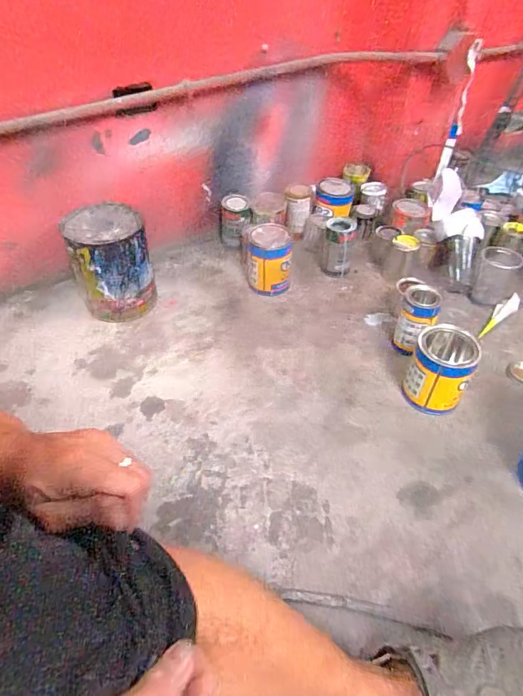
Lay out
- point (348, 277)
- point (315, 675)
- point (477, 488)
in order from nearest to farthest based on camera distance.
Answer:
point (315, 675), point (477, 488), point (348, 277)

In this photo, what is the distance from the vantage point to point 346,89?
1079 millimetres

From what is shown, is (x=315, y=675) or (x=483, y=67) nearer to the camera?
(x=315, y=675)

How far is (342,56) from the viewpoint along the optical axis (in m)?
0.984

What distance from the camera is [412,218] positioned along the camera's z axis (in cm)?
109.5

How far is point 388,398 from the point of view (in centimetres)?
80.9

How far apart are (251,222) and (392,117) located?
47.5cm

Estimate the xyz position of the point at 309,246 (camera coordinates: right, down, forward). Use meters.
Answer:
(0.132, -0.278, 1.173)

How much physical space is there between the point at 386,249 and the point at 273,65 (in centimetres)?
50.7

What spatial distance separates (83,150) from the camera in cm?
86.3

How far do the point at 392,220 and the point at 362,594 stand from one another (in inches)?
34.73

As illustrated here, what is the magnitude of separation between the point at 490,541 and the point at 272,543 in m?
0.313

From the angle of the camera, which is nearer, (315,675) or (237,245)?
(315,675)

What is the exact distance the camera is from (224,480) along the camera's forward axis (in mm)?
692

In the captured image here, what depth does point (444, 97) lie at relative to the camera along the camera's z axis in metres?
1.078

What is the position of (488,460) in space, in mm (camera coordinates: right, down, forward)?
(374, 185, 705)

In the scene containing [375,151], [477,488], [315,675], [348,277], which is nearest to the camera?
[315,675]

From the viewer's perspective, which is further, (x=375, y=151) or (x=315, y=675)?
(x=375, y=151)

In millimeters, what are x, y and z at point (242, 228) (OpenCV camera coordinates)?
(-48, -304, 1091)

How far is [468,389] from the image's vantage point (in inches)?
32.51

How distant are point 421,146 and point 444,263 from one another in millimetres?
370

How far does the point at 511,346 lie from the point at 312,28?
31.66 inches

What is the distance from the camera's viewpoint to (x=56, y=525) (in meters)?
0.274
